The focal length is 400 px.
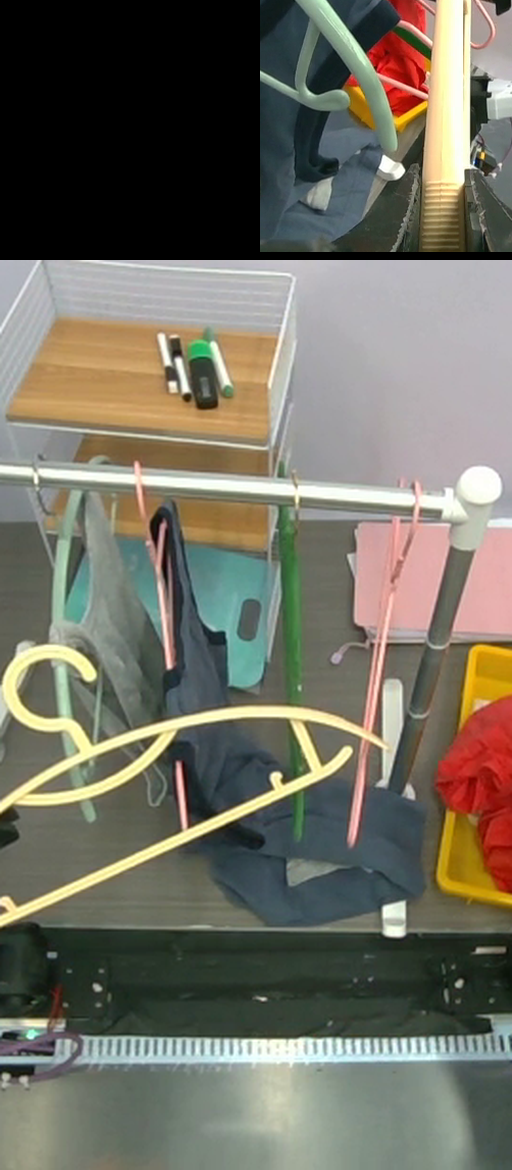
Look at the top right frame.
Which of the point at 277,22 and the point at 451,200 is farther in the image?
the point at 277,22

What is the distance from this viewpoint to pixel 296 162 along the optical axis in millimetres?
379

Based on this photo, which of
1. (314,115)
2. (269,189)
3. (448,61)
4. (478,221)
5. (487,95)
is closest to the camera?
(478,221)

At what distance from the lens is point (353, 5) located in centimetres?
26.5

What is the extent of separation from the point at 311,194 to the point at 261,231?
167 mm

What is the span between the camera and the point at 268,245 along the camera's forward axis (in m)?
0.036

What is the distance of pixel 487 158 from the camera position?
79.0cm

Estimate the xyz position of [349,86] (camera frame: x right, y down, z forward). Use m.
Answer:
(-0.061, -0.069, 0.718)

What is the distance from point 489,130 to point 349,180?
14.23 inches

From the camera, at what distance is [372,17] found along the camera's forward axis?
266mm

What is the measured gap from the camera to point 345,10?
267 millimetres

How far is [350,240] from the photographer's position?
8.4cm

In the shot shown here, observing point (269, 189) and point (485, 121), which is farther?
point (485, 121)

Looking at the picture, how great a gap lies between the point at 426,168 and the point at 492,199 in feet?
0.091

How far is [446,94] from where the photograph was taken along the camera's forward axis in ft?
0.475

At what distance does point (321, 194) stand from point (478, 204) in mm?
516

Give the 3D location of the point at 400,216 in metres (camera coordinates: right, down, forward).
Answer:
(0.004, 0.022, 0.097)

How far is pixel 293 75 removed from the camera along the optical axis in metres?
0.295

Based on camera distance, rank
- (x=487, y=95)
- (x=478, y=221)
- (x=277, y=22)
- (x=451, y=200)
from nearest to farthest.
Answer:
1. (x=478, y=221)
2. (x=451, y=200)
3. (x=277, y=22)
4. (x=487, y=95)

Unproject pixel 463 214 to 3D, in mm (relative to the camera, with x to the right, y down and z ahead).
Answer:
(23, 26, 115)

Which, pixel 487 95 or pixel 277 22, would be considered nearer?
pixel 277 22

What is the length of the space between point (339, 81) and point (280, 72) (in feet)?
0.130

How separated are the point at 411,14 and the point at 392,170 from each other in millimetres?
267
